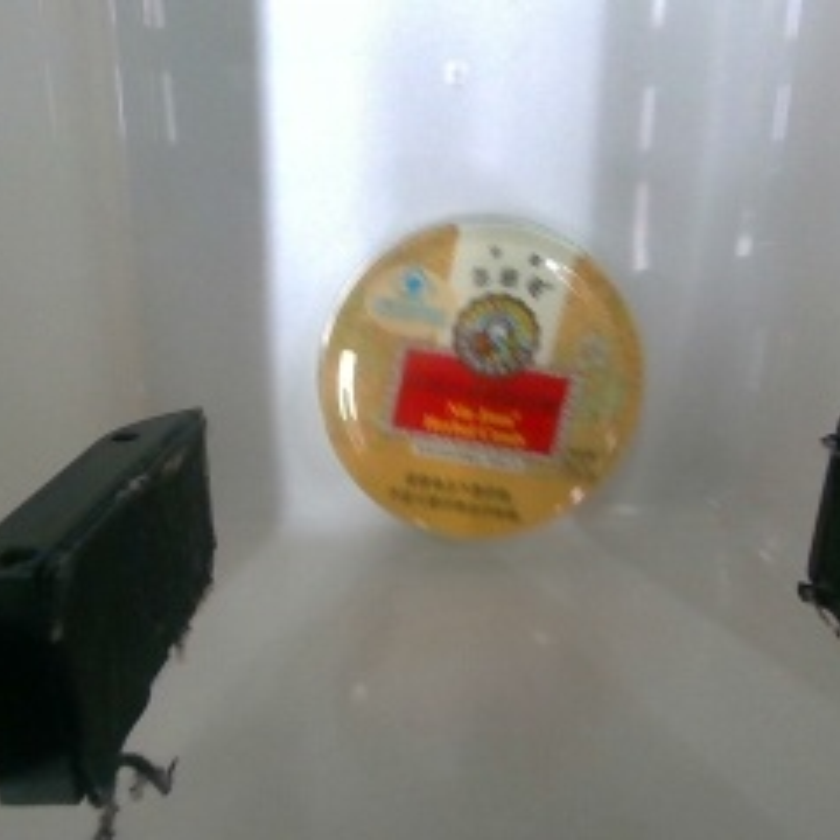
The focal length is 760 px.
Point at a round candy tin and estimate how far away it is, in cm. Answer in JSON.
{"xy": [481, 362], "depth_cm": 18.3}
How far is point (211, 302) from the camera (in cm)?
18.1
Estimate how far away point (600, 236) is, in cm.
18.3
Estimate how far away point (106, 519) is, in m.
0.07
